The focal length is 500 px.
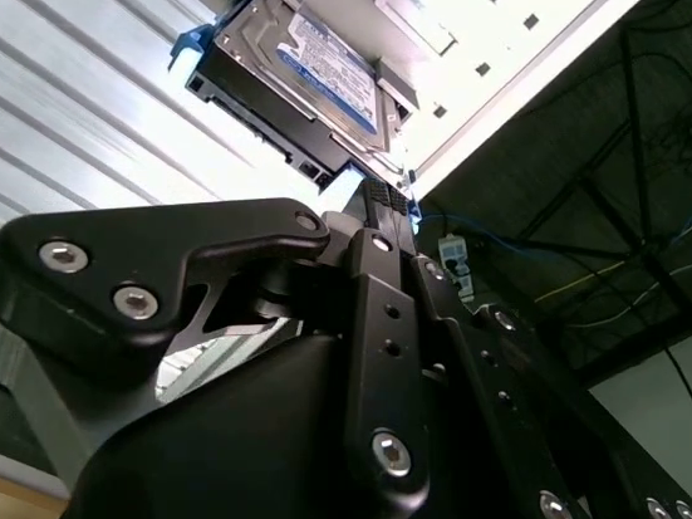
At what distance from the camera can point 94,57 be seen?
32.8 centimetres

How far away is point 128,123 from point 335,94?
0.663 feet

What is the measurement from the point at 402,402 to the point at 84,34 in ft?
1.142

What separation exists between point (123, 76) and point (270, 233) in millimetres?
296

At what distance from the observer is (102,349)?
6.7 centimetres

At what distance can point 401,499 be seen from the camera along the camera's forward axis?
6.1 cm

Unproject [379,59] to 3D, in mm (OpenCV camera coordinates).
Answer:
(22, -129, 317)

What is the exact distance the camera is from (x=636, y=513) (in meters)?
0.081

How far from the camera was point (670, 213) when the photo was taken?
1348 millimetres

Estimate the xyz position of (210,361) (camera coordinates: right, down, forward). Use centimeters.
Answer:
(-13.7, 10.3, 50.4)

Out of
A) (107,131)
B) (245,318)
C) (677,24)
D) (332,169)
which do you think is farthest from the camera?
(677,24)

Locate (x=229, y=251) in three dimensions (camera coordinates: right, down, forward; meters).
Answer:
(-0.022, -0.001, 0.094)

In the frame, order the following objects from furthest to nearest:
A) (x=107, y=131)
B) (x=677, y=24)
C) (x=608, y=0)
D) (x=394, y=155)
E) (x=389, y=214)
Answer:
(x=677, y=24) → (x=107, y=131) → (x=608, y=0) → (x=394, y=155) → (x=389, y=214)

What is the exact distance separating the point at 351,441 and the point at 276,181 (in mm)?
334

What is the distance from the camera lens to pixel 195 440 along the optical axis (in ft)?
0.204

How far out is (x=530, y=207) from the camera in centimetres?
134.2

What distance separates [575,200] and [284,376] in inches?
54.78

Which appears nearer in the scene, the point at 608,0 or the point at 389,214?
the point at 389,214

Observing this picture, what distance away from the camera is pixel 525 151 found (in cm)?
125.0

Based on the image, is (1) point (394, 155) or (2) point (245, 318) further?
(1) point (394, 155)

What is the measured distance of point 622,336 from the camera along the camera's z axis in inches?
62.80

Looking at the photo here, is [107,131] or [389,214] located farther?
[107,131]

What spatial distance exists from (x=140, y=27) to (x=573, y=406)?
1.098 feet
